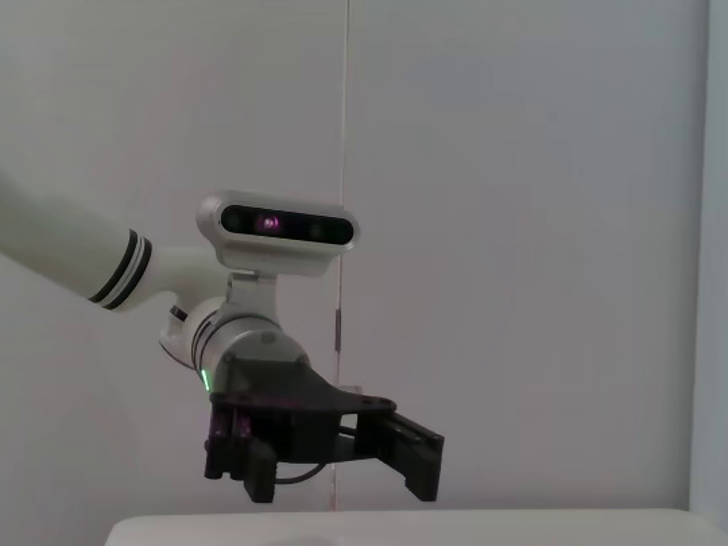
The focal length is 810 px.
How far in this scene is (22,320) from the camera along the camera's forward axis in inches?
30.22

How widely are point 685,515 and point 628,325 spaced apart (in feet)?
0.647

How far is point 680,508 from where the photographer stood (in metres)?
0.852

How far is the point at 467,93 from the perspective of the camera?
2.630 ft

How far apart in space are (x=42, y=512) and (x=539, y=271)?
1.766 feet

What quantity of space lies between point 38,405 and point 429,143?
451 millimetres

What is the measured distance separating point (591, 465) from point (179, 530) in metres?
0.414

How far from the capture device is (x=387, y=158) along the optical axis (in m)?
0.797

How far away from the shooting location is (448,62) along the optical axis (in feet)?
2.616

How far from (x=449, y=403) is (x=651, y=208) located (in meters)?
0.284

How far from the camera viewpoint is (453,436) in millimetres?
826

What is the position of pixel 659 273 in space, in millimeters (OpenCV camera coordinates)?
(300, 0, 838)

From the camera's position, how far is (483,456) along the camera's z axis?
2.724ft

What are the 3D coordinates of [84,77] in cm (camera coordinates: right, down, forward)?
(-25.8, -18.1, 75.7)

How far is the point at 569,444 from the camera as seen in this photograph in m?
0.839

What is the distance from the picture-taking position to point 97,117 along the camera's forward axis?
76.1 centimetres

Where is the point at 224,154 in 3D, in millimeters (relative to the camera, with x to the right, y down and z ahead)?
(-133, -113, 778)

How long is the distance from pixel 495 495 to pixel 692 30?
0.504 meters
